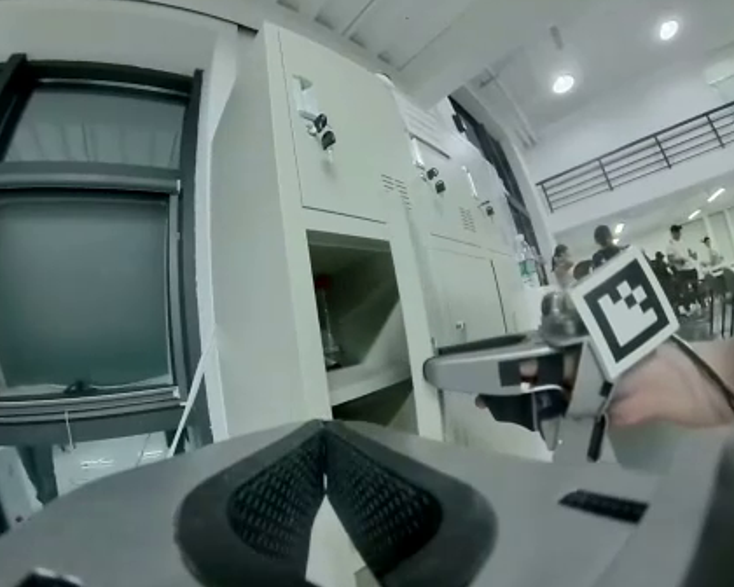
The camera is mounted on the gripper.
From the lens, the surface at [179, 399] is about 0.67 m away.
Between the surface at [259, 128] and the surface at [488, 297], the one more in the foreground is the surface at [259, 128].
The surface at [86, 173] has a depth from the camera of 0.55 m.
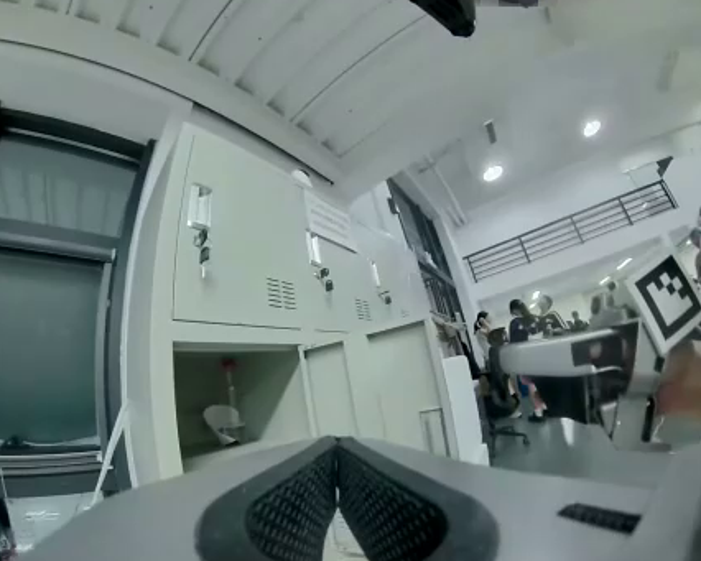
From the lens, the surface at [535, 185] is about 5.61 m away.
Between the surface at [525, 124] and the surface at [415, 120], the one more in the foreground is the surface at [415, 120].
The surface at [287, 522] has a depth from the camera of 0.06 m.
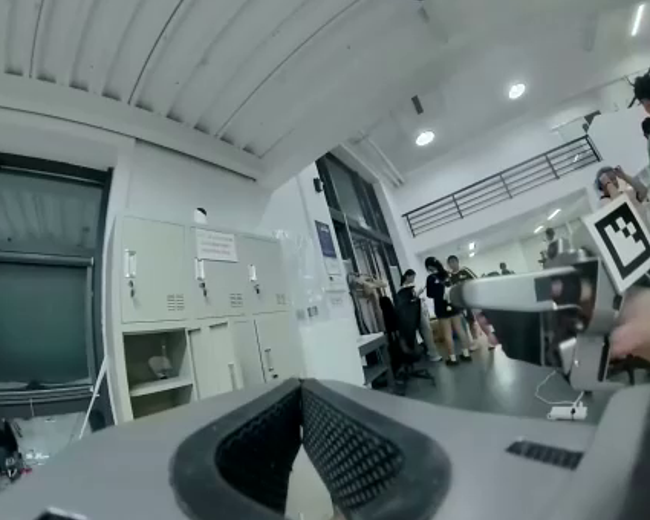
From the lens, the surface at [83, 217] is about 1.08 m away.
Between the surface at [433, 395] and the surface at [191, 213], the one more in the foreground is the surface at [191, 213].
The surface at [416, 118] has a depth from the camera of 4.80 m.
